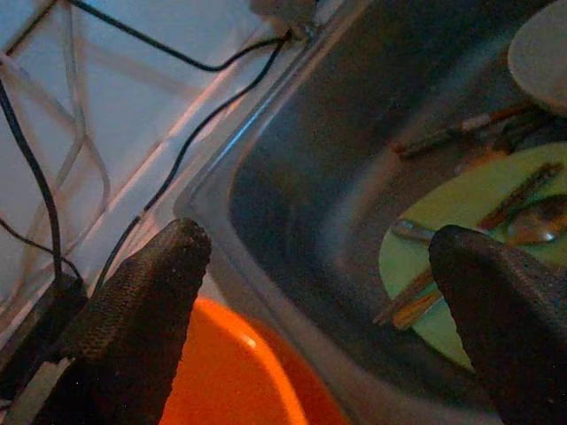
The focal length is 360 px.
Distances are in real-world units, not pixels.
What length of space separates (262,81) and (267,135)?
6.7 centimetres

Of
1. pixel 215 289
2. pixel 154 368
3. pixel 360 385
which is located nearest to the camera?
pixel 154 368

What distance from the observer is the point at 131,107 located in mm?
400

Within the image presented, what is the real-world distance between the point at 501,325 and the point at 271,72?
1.320 ft

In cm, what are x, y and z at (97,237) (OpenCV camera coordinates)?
(-22.9, 2.7, 43.0)

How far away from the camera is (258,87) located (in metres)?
0.422

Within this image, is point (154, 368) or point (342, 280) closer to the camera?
point (154, 368)

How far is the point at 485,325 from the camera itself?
79mm

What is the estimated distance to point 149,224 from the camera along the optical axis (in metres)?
0.423

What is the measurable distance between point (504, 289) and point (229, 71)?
42.4cm

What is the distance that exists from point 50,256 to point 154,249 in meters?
0.416

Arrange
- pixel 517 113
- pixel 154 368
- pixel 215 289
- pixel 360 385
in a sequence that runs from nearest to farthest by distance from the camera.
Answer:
pixel 154 368, pixel 360 385, pixel 215 289, pixel 517 113

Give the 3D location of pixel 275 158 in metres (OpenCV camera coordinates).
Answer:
(-0.014, -0.067, 0.420)

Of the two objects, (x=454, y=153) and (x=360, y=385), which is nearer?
(x=360, y=385)

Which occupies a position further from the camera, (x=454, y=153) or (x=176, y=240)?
(x=454, y=153)

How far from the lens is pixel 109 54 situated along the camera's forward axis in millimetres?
365

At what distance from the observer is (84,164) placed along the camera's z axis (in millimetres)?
397

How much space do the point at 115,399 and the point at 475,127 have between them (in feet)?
1.476

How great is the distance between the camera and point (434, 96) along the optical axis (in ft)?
1.494

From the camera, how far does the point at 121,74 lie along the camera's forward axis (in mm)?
380

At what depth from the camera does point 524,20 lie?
41.4 cm

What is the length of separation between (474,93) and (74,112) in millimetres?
458

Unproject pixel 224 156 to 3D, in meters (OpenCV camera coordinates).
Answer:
(-0.070, -0.066, 0.401)
